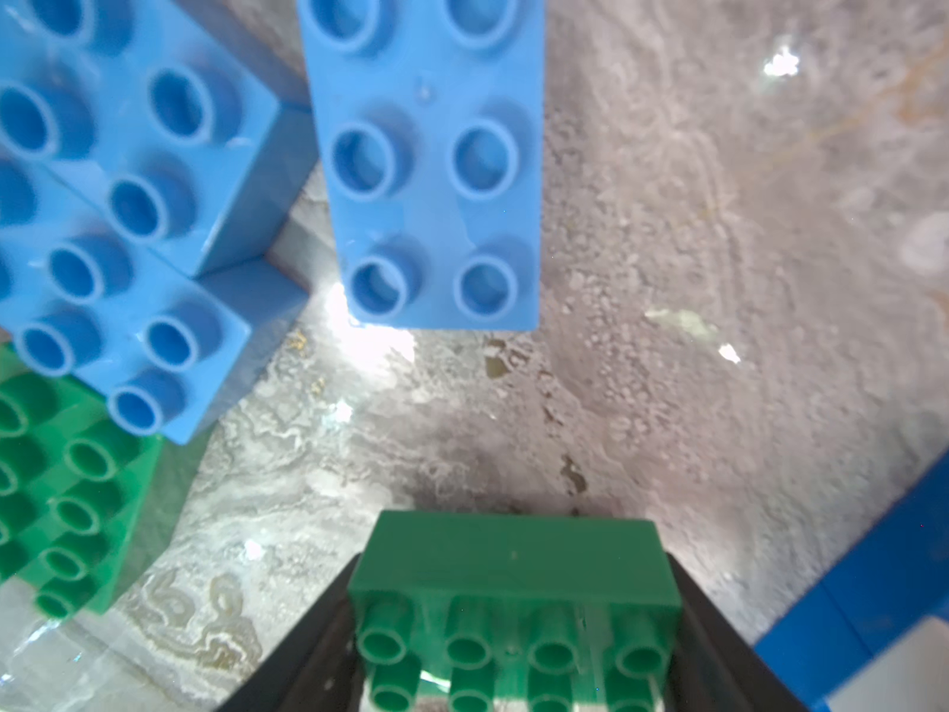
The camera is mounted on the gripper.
If the items were listed from top to bottom as they appear in the image, would the green brick @ (74, 517) come after the deeper blue block @ (426, 75)?
Answer: yes
Cutting the print down the middle and keeping only the left piece, would you still have most of the green brick @ (74, 517)?
Answer: yes
Interpolating halfway from the deeper blue block @ (426, 75) toward the green brick @ (74, 517), is the new point to the left or right of where you started?
Answer: left
Judging sizes from this photo as if everything were the same distance away, would you underestimate or overestimate the size of the deeper blue block @ (426, 75) relative to the green brick @ (74, 517)?
Answer: overestimate
